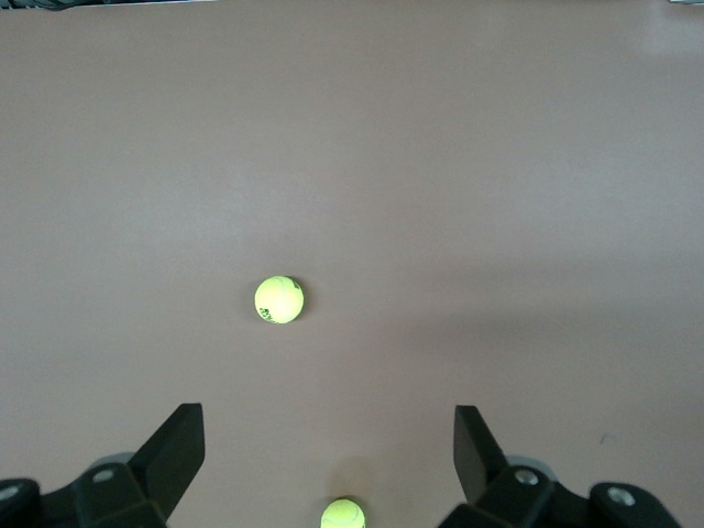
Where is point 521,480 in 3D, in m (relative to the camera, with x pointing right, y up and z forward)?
(0.040, -0.051, 0.103)

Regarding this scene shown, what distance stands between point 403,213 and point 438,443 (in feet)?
1.17

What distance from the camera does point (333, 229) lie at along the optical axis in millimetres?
629

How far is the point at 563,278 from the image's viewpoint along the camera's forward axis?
2.087 ft

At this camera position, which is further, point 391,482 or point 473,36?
point 391,482

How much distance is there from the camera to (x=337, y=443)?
2.143ft

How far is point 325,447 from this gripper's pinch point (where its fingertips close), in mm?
534

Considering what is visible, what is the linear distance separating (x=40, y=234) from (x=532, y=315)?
29.34 inches

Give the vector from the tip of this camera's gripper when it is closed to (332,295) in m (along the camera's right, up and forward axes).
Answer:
(-0.023, 0.023, 0.472)

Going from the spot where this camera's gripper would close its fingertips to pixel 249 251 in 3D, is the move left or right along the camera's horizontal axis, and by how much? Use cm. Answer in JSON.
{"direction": "left", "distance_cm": 14.7}

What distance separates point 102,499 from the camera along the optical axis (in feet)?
0.32

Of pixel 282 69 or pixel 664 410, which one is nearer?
pixel 282 69

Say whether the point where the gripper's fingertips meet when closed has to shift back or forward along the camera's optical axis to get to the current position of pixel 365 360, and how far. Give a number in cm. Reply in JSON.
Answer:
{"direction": "forward", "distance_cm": 47.9}

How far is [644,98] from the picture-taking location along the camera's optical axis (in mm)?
616

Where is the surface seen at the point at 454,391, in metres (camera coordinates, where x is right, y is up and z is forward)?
(0.151, -0.186, 0.648)

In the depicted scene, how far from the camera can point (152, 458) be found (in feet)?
0.38

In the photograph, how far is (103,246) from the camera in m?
0.63

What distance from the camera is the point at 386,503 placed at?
66.1 cm

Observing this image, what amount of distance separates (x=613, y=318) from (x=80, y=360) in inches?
31.88

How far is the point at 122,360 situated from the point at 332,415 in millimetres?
329

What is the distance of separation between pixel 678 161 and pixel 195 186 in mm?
712

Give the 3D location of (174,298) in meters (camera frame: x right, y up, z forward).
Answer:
(-0.271, -0.045, 0.635)

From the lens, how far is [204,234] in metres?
0.63

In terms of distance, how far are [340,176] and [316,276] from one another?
0.496 ft

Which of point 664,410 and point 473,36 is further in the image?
point 664,410
